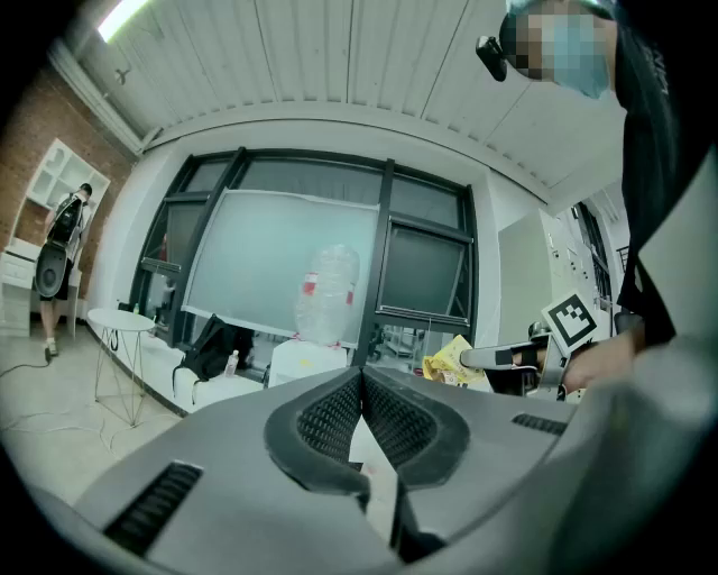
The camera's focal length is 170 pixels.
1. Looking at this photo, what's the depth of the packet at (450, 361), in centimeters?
24.0 centimeters.
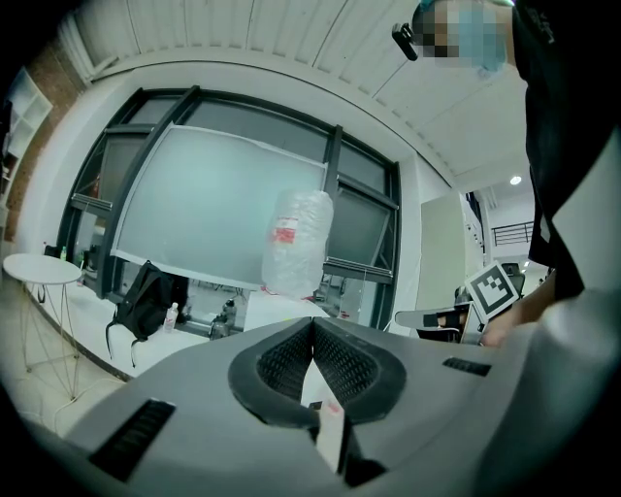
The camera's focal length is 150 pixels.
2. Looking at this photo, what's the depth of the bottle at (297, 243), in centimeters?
56.9 centimeters.
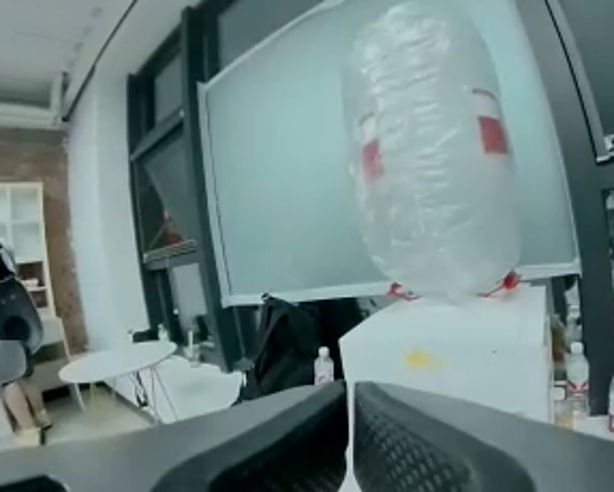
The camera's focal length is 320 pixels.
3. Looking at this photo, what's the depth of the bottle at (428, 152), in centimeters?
43.6 centimeters.
